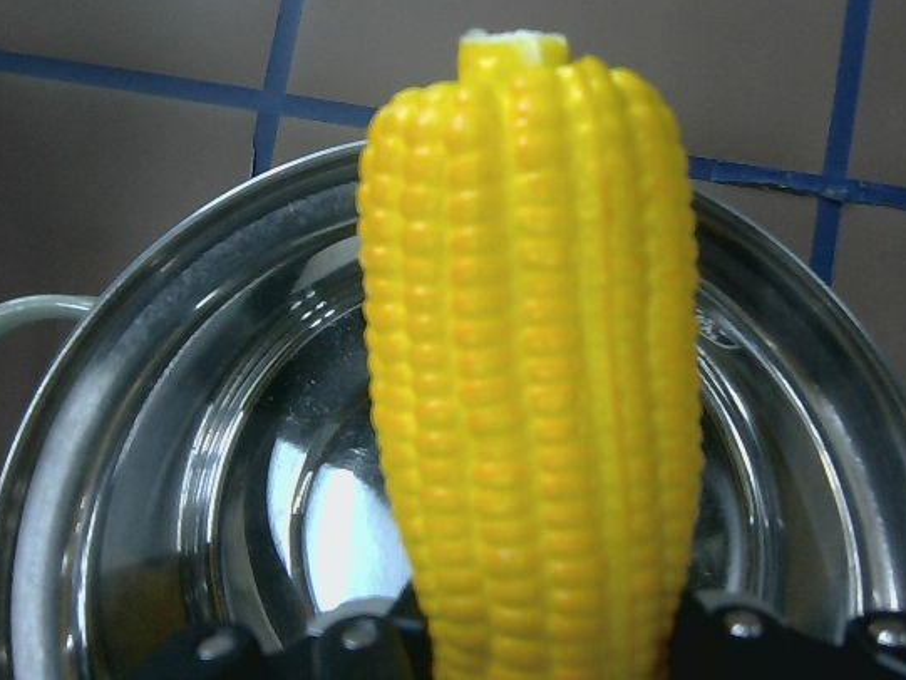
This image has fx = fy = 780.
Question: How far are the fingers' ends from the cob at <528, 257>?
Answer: 7.5cm

